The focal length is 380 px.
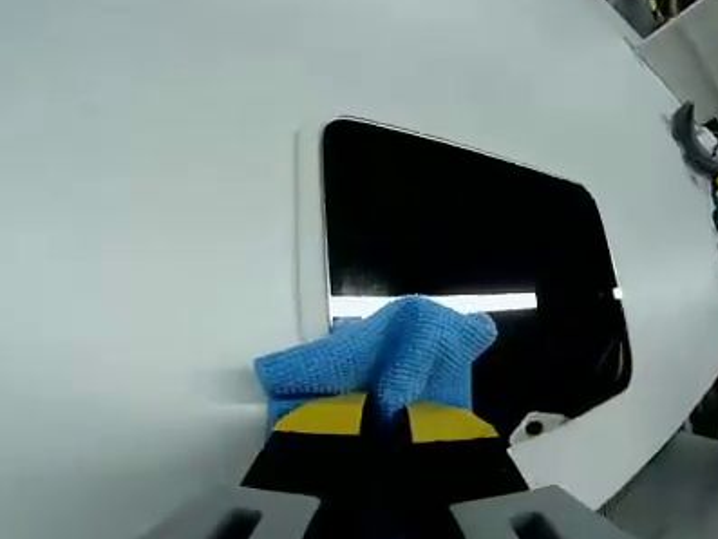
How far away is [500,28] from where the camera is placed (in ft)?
0.999

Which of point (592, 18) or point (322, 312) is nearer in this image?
point (322, 312)

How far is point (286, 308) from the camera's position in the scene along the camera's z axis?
13.9 centimetres

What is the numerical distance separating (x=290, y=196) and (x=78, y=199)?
0.086m

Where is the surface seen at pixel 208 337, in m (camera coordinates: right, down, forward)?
(-0.052, 0.024, 0.124)

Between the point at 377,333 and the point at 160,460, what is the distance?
0.087 m

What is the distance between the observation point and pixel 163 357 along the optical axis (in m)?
0.116

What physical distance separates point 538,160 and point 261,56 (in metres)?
0.200

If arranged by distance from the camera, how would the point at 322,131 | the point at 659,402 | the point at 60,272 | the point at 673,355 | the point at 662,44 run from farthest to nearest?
1. the point at 662,44
2. the point at 673,355
3. the point at 659,402
4. the point at 322,131
5. the point at 60,272

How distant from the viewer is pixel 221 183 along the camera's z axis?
13.9 centimetres

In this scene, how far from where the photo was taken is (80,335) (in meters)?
0.104

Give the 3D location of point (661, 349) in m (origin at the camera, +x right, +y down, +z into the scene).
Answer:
(0.283, 0.082, 0.274)

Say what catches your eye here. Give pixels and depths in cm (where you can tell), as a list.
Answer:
- dark rectangular mirror (462, 259)
- white table (55, 141): 11.2 cm
- blue cleaning cloth (377, 355): 12.2 cm

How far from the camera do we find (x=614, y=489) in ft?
0.640

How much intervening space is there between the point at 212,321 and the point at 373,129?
116 millimetres

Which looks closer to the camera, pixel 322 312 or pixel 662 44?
pixel 322 312

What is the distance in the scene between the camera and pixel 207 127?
14.2 cm

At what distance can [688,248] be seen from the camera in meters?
0.404
